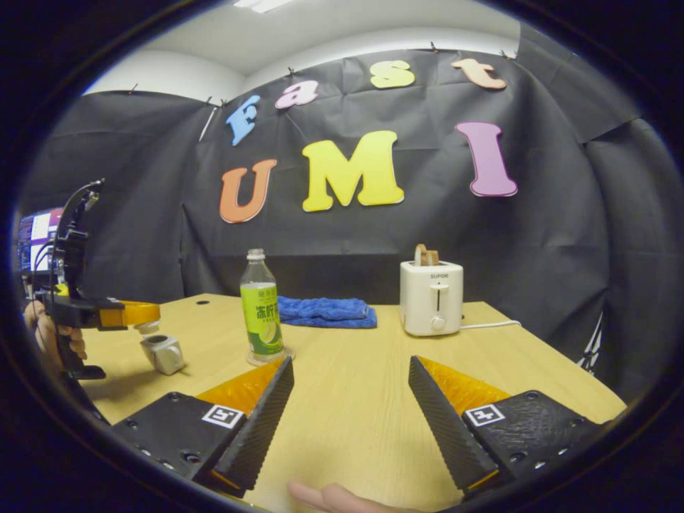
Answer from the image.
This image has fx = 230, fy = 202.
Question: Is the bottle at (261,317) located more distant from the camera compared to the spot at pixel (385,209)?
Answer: No

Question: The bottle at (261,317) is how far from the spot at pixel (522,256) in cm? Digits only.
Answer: 70.8

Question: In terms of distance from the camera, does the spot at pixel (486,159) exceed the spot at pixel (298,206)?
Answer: No

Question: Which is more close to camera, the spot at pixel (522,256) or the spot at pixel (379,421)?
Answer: spot at pixel (379,421)

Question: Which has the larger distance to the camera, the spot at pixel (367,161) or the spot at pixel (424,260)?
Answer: spot at pixel (367,161)

